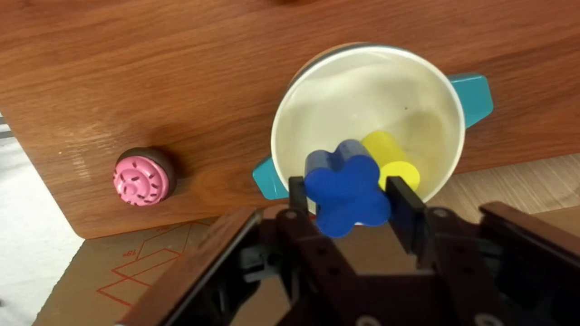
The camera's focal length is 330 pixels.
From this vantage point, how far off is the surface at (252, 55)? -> Approximately 10.0 in.
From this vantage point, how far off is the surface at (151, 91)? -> Approximately 10.7 in.
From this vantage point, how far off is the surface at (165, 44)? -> Approximately 10.0 in.
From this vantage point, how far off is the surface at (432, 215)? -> Approximately 4.9 in.
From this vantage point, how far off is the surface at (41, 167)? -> Approximately 12.2 in.
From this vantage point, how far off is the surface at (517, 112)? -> Approximately 10.2 in.
